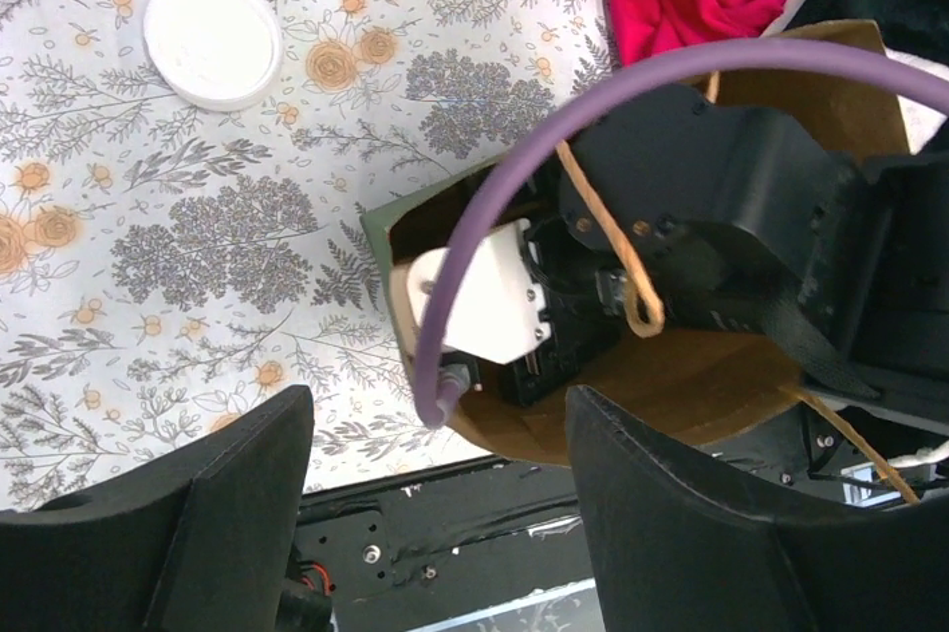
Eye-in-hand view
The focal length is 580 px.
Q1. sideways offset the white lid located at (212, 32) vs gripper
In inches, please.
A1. 6.7 inches left

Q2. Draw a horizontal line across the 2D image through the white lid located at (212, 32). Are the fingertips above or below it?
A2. below

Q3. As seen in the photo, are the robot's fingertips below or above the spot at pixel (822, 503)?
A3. above

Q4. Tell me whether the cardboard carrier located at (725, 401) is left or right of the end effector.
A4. right

